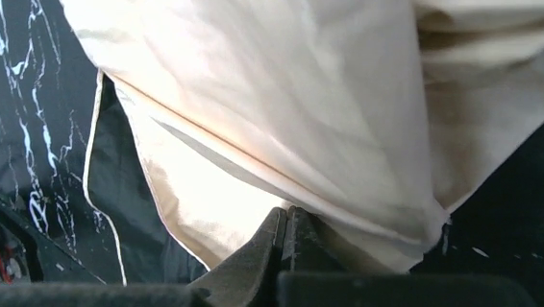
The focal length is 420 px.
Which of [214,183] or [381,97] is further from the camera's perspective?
[214,183]

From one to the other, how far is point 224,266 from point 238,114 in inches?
2.31

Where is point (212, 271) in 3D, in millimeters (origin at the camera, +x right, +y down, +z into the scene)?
(-12, 24, 86)

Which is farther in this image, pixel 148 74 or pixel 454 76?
pixel 148 74

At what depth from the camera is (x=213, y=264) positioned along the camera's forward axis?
17.7cm

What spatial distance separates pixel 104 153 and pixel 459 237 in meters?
0.190

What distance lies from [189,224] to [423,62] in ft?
0.404

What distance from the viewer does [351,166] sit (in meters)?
0.121

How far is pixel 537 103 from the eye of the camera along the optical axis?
0.305ft

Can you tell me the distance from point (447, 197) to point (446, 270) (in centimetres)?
2.3

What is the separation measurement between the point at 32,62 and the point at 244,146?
190 mm

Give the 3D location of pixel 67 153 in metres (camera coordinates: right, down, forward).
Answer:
(-0.124, 0.001, 0.266)

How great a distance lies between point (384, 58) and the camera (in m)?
0.107

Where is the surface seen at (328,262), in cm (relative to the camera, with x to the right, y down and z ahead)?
(1.3, 2.4, 9.2)

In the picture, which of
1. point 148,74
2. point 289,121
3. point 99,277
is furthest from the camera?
point 99,277

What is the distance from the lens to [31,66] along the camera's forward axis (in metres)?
0.265

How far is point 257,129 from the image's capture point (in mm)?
135

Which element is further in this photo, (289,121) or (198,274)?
(198,274)

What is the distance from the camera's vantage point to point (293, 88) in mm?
121

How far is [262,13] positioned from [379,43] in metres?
0.034

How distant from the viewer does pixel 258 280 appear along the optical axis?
0.080m

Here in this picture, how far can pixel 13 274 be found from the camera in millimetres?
396

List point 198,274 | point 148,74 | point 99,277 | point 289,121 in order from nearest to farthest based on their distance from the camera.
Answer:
1. point 289,121
2. point 148,74
3. point 198,274
4. point 99,277
